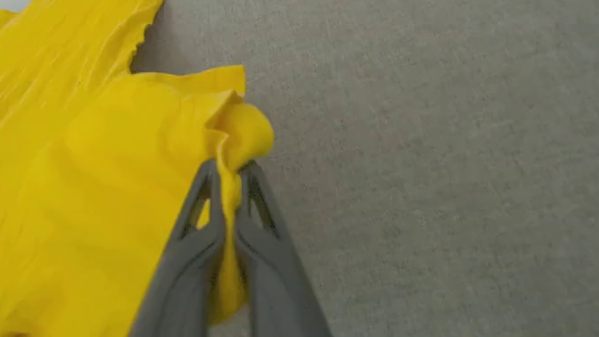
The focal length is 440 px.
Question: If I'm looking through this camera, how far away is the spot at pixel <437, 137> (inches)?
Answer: 8.0 inches.

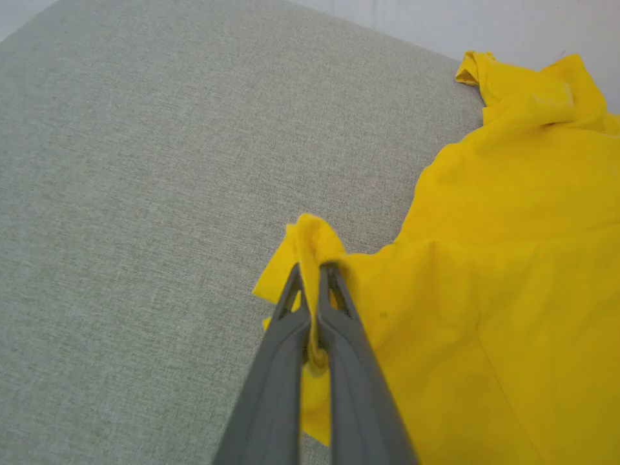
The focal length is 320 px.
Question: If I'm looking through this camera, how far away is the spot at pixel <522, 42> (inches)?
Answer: 15.7 inches.

